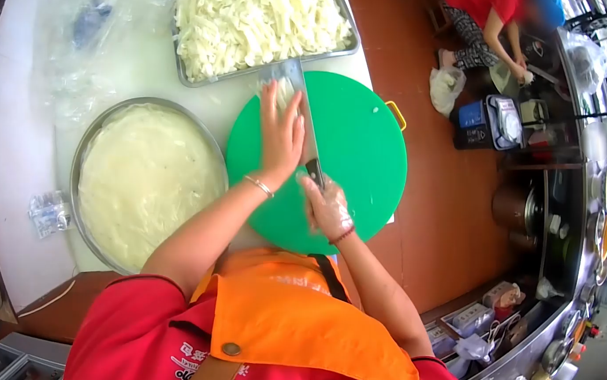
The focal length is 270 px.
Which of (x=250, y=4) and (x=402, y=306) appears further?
(x=250, y=4)

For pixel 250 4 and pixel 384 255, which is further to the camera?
pixel 384 255

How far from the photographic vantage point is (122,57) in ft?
1.588

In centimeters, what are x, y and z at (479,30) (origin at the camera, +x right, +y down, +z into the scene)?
(97.2, -84.3, 104.1)

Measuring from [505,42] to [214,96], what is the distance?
177.2cm

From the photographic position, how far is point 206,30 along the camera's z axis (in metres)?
0.492

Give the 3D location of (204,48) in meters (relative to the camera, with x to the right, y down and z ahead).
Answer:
(-0.214, -0.308, 0.504)

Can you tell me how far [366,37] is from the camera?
1.489 m

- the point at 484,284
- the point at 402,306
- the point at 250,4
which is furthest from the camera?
the point at 484,284

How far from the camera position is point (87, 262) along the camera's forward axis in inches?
21.24

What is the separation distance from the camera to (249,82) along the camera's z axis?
1.850ft

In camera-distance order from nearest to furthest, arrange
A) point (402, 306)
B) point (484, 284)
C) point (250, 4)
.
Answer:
point (402, 306) < point (250, 4) < point (484, 284)

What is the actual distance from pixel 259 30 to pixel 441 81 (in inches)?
50.42

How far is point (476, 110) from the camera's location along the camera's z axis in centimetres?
128.6

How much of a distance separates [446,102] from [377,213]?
3.967 ft

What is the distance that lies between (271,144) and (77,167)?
49.8 centimetres

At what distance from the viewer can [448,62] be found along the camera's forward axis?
139.4cm

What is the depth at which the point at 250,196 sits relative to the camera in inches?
17.40

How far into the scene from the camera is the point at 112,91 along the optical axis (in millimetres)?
506

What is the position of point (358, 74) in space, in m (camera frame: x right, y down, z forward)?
(0.140, -0.288, 0.626)

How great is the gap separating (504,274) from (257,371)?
1.880m

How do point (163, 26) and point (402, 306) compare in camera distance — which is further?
point (163, 26)

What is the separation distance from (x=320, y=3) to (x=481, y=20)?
1083 mm
